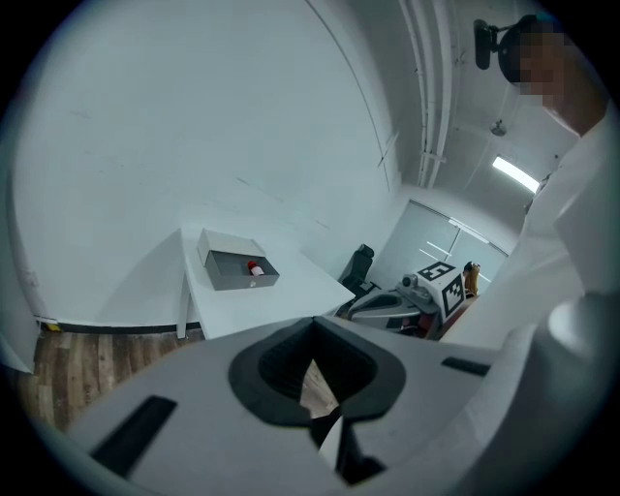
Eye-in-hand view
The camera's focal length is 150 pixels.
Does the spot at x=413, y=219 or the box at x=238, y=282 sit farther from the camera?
the spot at x=413, y=219
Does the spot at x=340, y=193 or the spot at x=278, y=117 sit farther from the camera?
the spot at x=340, y=193
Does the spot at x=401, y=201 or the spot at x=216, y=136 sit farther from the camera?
the spot at x=401, y=201
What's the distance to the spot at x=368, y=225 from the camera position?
192.0 centimetres
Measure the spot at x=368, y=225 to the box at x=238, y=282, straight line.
187.7 centimetres
